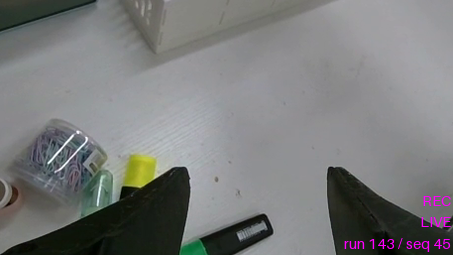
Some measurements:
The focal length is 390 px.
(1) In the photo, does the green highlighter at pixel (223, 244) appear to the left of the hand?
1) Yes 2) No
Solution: 1
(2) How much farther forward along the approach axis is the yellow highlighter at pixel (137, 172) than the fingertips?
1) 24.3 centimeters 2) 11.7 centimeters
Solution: 2
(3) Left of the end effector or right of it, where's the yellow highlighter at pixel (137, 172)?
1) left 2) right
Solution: 1
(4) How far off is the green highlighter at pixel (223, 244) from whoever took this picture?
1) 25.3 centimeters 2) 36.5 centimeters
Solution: 2
